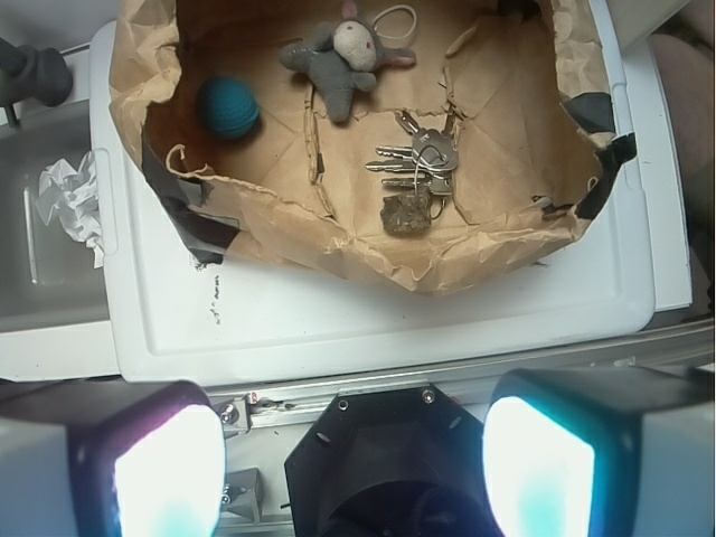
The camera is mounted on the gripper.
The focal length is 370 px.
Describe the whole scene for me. The camera looks down past two brightly lit gripper fingers at a brown paper container with black tape on its edges, resting on a white plastic surface. A textured blue ball, a grey plush toy with a loop and a bunch of keys lie inside it. Crumpled white paper sits in a grey bin to the left, and a metal rail runs in front of the white surface.
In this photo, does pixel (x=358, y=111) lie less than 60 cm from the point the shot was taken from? yep
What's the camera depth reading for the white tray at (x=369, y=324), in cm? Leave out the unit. 27.1
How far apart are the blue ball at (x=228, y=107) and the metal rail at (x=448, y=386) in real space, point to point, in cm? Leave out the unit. 24.6
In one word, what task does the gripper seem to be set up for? Picking
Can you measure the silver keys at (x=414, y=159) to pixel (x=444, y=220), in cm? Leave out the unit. 5.0
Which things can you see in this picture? There is a blue ball, a grey plush toy, a bunch of keys, a brown paper container with black tape, a white plastic surface, a grey bin and some crumpled white paper.
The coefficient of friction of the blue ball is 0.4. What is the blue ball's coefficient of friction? The blue ball's coefficient of friction is 0.4.
